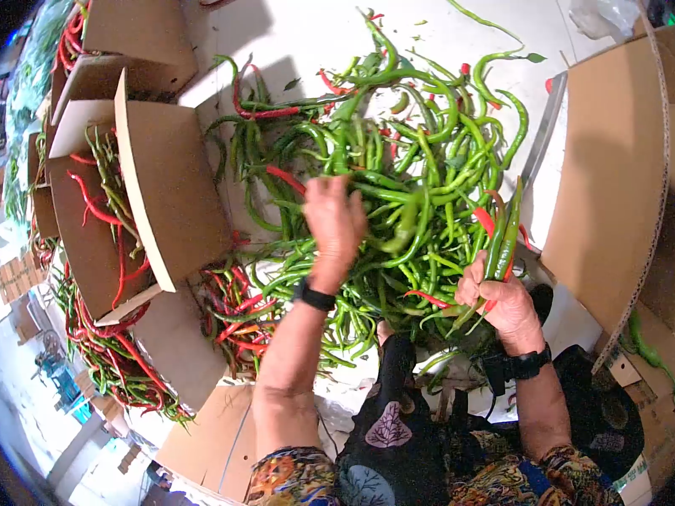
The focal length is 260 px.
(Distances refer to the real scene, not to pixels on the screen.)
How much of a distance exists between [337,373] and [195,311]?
1.431ft

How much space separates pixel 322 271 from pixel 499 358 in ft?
0.938

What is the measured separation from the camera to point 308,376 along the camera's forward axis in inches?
12.25

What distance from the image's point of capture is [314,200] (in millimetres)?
382

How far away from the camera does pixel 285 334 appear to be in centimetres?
31.7

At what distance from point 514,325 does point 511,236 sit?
0.123 m

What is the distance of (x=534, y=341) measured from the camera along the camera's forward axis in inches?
10.34

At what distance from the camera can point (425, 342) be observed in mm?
562

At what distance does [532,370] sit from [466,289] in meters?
0.171

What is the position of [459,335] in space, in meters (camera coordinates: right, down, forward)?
(0.290, 0.201, 0.549)

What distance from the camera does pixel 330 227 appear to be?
352mm

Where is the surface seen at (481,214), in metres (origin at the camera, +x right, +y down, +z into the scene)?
(0.168, -0.044, 0.266)

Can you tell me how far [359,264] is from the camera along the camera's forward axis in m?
0.438

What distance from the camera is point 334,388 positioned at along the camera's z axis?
70.4 cm

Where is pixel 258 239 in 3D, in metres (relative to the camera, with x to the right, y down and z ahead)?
(-0.174, -0.028, 0.555)

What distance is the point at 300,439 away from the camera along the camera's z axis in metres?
0.226
